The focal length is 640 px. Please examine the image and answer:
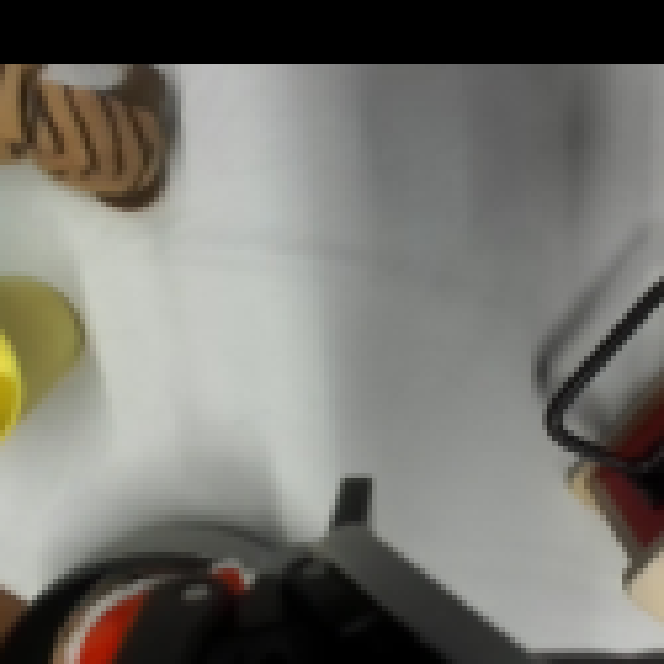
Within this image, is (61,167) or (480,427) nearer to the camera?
(61,167)

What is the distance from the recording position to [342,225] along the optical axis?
13.32 inches

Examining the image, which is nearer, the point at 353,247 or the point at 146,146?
the point at 146,146

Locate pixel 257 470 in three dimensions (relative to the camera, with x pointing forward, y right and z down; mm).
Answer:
(368, -42, 79)

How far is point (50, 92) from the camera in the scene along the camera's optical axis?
11.19 inches

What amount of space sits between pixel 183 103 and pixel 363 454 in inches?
7.86

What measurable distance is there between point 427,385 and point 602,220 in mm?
126

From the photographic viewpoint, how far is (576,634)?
372mm

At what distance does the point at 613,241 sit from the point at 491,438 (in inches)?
4.91

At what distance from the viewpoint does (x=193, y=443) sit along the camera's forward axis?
36.7 centimetres

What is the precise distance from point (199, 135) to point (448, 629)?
30.0 centimetres

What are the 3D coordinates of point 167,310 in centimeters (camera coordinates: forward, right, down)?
(35.4, -8.5, -1.0)

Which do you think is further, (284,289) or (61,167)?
(284,289)

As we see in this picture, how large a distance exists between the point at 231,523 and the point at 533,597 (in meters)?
0.190

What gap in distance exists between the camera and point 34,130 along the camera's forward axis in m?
0.286

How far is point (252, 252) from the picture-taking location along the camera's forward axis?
345 mm

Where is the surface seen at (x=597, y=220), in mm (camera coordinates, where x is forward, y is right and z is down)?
(327, 138, -58)

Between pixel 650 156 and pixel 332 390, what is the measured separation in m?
0.205

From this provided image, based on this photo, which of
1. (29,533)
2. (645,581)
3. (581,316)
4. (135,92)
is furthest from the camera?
(29,533)

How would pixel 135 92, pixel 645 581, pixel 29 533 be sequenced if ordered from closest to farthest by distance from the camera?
pixel 645 581 < pixel 135 92 < pixel 29 533

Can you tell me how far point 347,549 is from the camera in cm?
10.0

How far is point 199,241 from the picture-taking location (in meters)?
0.346

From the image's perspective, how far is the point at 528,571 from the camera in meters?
0.367
